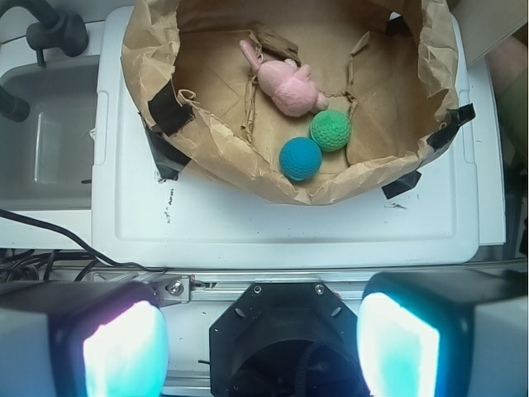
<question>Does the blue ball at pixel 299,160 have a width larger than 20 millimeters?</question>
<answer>yes</answer>
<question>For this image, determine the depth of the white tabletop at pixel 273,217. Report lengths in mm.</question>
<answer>282 millimeters</answer>
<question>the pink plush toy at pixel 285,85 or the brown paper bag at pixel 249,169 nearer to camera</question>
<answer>the brown paper bag</answer>
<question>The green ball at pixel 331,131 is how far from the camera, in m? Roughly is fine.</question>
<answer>0.25 meters</answer>
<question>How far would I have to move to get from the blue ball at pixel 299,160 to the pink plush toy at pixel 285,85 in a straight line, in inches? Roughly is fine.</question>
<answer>3 inches</answer>
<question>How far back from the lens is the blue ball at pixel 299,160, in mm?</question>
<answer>254 millimeters</answer>
